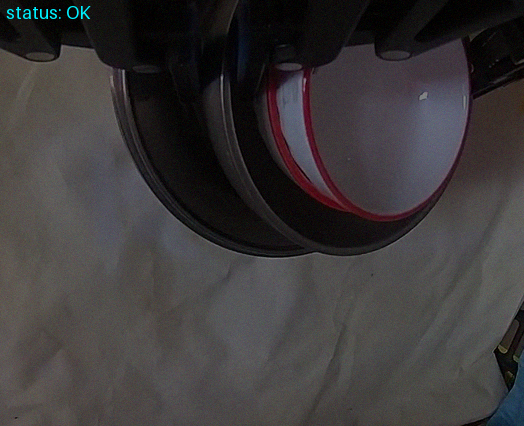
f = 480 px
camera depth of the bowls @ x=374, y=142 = 15.3 cm
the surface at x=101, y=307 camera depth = 21.0 cm
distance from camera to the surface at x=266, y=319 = 26.3 cm
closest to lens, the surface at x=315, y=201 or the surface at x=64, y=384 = the surface at x=315, y=201
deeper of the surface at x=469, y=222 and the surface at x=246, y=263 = the surface at x=469, y=222
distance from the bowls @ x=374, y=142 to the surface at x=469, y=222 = 20.5 cm
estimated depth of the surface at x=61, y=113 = 17.5 cm
